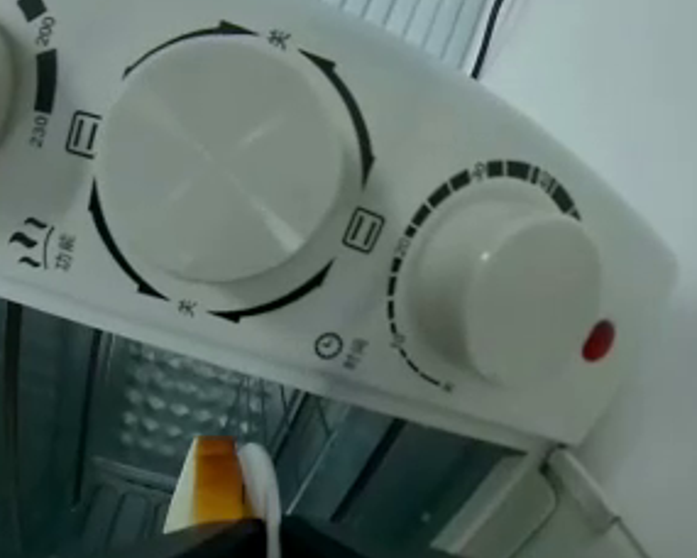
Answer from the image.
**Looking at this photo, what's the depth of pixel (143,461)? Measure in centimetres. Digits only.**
33.6

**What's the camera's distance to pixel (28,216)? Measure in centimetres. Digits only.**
5.5

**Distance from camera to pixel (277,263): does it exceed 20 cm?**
No.

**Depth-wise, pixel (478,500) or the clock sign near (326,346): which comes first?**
clock sign near (326,346)

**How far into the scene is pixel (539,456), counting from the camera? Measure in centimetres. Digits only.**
11.6

